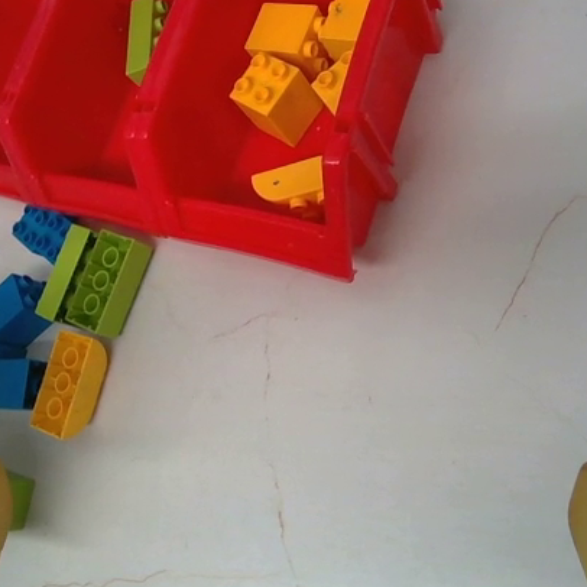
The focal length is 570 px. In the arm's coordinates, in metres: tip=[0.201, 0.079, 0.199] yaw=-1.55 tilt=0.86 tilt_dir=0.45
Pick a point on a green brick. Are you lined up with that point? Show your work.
Green brick: at (148, 9)
Spot straight below the gripper: (470, 468)
Offset right in the image: about -0.183 m
Offset up in the image: about 0.300 m
Image right, in the arm's axes = (cos(yaw), sin(yaw)) = (cos(-1.55), sin(-1.55)) = (0.021, -1.000)
Image up, in the arm's axes = (-sin(yaw), cos(yaw)) = (1.000, 0.021)
Move = offset right * image right + offset up * image up = -0.183 * (0.021, -1.000) + 0.300 * (1.000, 0.021) = (0.296, 0.189) m
Target = tip + move = (0.201, 0.079) + (0.296, 0.189) = (0.497, 0.268) m
Length of the move = sqrt(0.296^2 + 0.189^2) = 0.351 m
Lined up (within 0.02 m)? 0.351 >= 0.02, so no
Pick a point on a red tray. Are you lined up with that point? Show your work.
Red tray: at (26, 110)
Spot straight below the gripper: (470, 468)
Offset right in the image: about -0.244 m
Offset up in the image: about 0.215 m
Image right, in the arm's axes = (cos(yaw), sin(yaw)) = (cos(-1.55), sin(-1.55)) = (0.021, -1.000)
Image up, in the arm's axes = (-sin(yaw), cos(yaw)) = (1.000, 0.021)
Move = offset right * image right + offset up * image up = -0.244 * (0.021, -1.000) + 0.215 * (1.000, 0.021) = (0.210, 0.249) m
Target = tip + move = (0.201, 0.079) + (0.210, 0.249) = (0.411, 0.328) m
Length of the move = sqrt(0.210^2 + 0.249^2) = 0.326 m
Lined up (within 0.02 m)? 0.326 >= 0.02, so no
